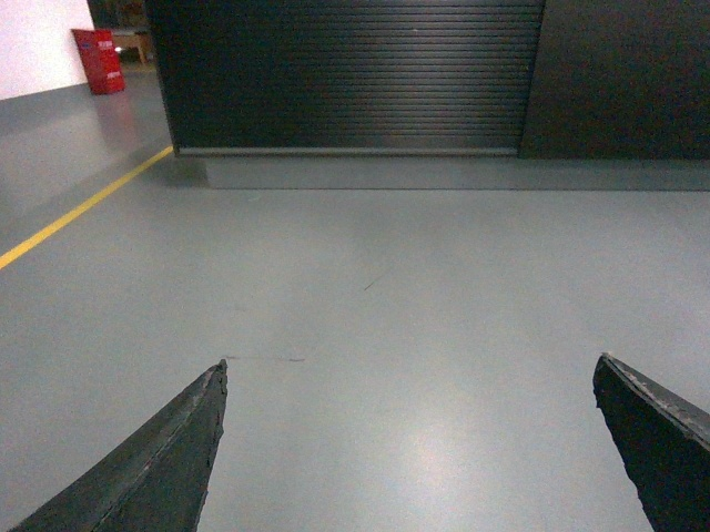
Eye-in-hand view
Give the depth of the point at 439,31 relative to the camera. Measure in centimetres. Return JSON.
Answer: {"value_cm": 151.8}
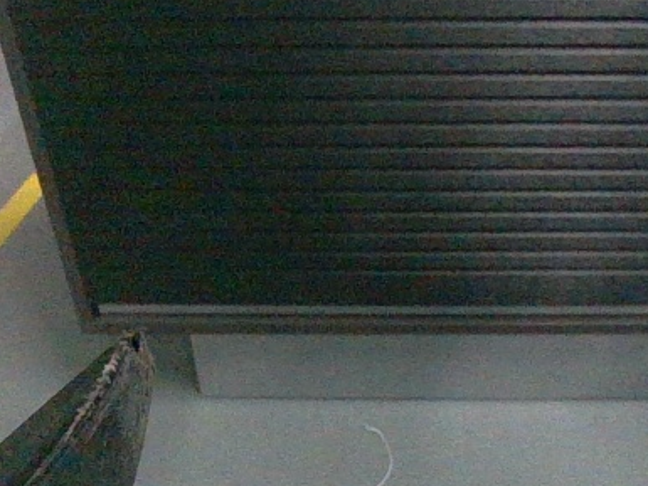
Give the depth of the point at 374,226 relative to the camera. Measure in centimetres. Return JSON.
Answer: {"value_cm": 63.8}
